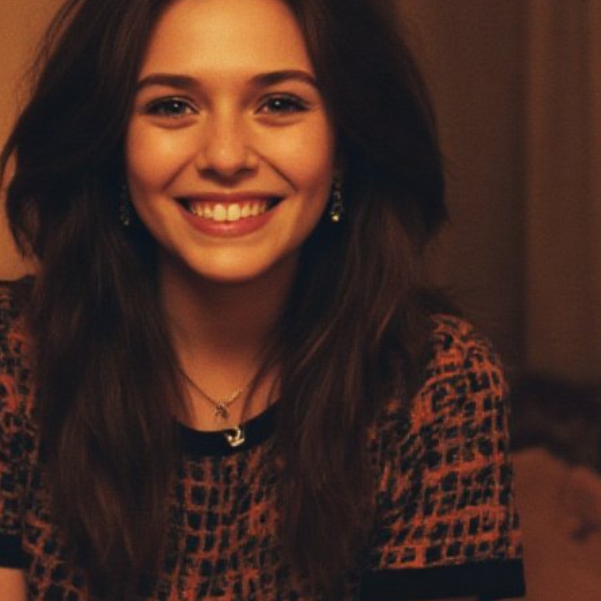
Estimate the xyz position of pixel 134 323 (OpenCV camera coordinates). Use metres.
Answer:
(-0.17, 0.02, 1.53)

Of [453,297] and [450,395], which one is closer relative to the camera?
[450,395]

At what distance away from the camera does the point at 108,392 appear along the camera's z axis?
57.3 inches

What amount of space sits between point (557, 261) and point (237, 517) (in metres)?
1.47

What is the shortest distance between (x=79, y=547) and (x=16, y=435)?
12 centimetres

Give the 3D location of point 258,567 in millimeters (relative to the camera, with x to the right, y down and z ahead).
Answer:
(-40, 251, 1443)

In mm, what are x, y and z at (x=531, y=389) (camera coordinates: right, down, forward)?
(384, 148, 2562)

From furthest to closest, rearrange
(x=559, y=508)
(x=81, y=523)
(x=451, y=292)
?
(x=559, y=508), (x=451, y=292), (x=81, y=523)

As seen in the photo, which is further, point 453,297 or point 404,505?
point 453,297

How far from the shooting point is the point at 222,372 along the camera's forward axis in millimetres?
1537

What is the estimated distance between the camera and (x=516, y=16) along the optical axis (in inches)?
113

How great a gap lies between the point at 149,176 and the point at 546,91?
1496 mm

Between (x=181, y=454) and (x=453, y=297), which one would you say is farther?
(x=453, y=297)

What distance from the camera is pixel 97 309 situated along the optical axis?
1.51m

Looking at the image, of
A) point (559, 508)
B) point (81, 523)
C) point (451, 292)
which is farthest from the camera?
point (559, 508)

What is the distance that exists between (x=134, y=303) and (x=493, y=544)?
1.40 ft

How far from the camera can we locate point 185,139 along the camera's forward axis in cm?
141

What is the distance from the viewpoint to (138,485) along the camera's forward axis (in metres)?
1.43

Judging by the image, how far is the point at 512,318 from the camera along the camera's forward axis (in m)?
2.90

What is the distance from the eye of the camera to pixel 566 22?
2.79m

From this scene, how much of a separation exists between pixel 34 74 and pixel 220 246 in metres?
0.49

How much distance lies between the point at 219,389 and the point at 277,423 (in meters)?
0.08

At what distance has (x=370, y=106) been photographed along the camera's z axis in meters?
1.48
